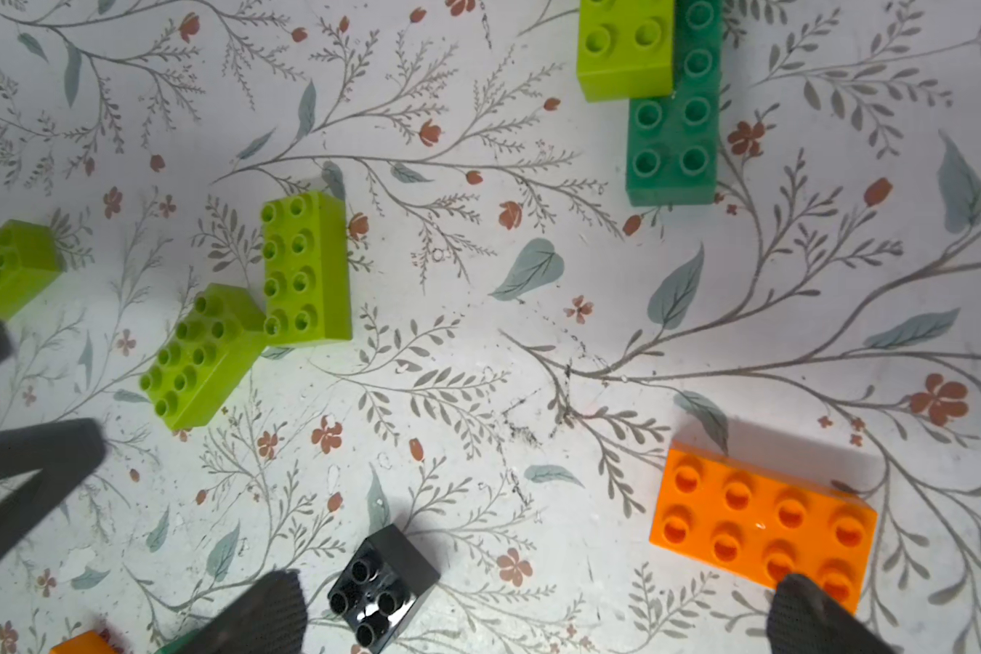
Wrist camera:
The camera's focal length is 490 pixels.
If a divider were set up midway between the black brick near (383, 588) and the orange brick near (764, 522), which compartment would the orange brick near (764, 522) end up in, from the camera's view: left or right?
right

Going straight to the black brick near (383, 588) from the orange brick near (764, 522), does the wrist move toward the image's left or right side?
left

